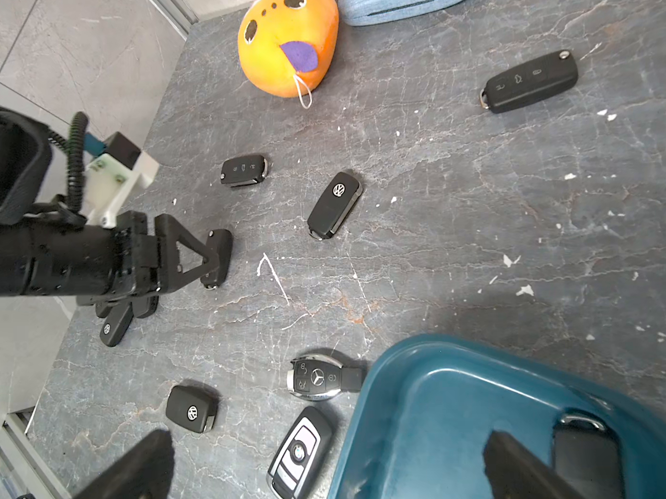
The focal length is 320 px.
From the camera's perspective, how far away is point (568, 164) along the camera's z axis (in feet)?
0.826

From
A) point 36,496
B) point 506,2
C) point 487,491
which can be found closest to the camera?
point 487,491

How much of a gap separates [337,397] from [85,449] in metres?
0.367

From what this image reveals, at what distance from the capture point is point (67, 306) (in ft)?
1.789

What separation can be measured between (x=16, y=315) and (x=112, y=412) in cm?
27.3

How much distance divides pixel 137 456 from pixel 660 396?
10.71 inches

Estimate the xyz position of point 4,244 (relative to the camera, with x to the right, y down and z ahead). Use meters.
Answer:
(-0.214, -0.003, 0.209)

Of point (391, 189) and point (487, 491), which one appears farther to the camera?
point (391, 189)

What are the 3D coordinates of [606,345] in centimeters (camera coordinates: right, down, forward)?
(17.9, 5.9, 20.9)

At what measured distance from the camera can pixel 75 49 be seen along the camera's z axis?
1.782 ft

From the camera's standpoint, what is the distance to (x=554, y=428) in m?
0.194

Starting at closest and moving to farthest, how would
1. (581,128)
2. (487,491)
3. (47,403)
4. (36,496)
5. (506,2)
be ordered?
(487,491)
(581,128)
(506,2)
(36,496)
(47,403)

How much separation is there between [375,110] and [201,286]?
0.918ft

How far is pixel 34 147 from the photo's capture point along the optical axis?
20.8cm

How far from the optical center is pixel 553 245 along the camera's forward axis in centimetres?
24.0

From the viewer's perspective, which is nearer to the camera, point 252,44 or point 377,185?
point 377,185

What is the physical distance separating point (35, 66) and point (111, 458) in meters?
0.552

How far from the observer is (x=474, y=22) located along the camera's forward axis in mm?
330

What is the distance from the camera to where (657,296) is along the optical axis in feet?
0.672

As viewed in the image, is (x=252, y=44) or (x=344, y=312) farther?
(x=252, y=44)

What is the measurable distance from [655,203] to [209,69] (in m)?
0.588

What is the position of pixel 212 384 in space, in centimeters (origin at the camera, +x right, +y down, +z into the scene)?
(-13.0, 13.7, 34.4)

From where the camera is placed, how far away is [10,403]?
0.521 m
